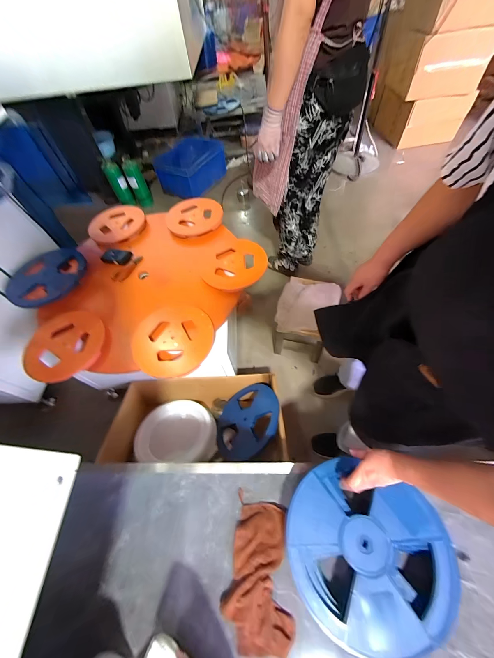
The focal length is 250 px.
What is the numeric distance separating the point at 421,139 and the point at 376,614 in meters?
2.859

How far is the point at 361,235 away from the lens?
5.224 ft

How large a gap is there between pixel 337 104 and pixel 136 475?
1327 millimetres

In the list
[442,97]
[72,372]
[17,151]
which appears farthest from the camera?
[442,97]

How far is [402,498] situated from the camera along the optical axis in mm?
571

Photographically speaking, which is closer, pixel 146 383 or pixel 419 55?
pixel 146 383

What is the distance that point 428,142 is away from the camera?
203.8 cm

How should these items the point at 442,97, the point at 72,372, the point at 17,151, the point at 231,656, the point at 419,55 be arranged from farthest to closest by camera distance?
the point at 442,97, the point at 419,55, the point at 17,151, the point at 72,372, the point at 231,656

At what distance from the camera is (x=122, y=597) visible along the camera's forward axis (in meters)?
0.564

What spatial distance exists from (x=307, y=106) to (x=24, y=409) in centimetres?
170.9

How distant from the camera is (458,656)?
47.9 centimetres

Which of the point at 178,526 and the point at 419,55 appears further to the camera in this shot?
the point at 419,55

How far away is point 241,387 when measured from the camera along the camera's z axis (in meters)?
1.106

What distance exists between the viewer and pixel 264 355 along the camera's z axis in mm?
1301

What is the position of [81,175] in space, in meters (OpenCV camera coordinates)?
(-0.627, -0.584, 0.937)

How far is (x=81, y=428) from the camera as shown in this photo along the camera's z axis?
1.206 metres

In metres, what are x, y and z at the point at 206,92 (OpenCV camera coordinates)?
(-0.176, -1.039, 1.080)

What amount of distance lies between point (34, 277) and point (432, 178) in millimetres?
2608

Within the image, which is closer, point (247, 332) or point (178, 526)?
point (178, 526)

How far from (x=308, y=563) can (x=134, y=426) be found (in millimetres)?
797

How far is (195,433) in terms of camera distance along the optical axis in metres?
1.049

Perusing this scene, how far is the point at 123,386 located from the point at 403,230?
1193 millimetres

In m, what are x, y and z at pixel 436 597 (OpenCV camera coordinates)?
(0.381, 0.541, 0.496)
